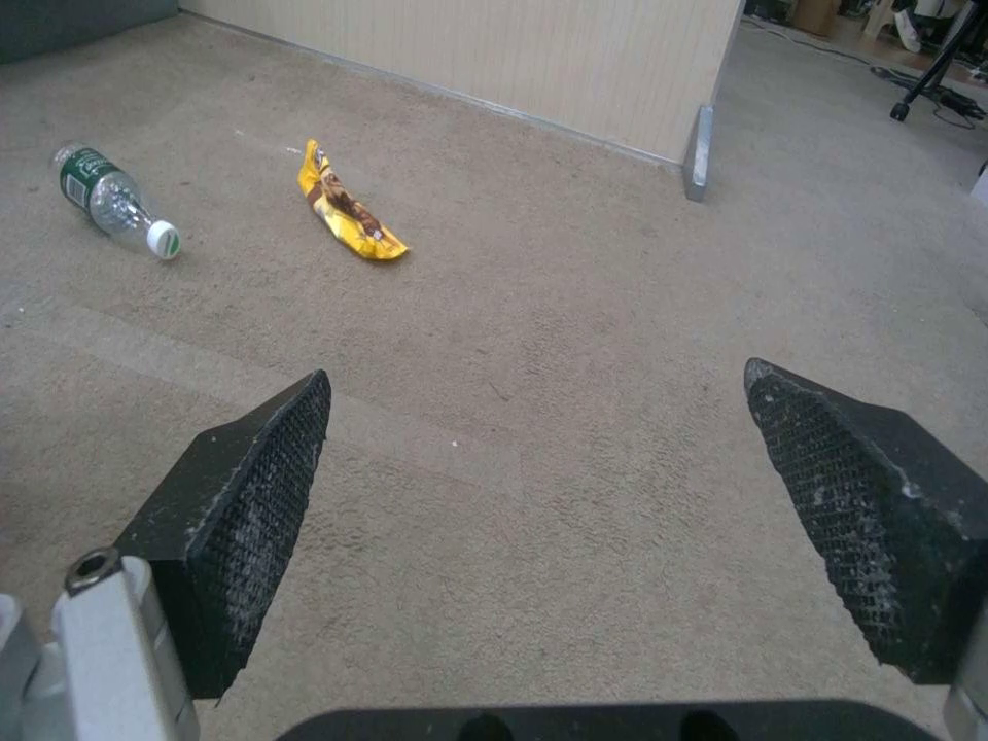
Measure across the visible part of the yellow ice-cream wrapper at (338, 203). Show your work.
Real size ≈ 18.5 cm
Endpoints: (303, 162), (386, 259)
Apparent size = √((386 − 303)² + (259 − 162)²) = 128 px
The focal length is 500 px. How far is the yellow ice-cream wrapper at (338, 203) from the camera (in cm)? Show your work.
Depth = focal length × real size ÷ apparent size = 500 × 18.5 ÷ 128 = 72.3 cm
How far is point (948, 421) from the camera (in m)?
0.720
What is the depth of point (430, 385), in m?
0.564
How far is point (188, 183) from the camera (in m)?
0.732
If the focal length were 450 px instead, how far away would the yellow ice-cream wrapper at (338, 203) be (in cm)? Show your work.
Depth = focal length × real size ÷ apparent size = 450 × 18.5 ÷ 128 = 65.0 cm
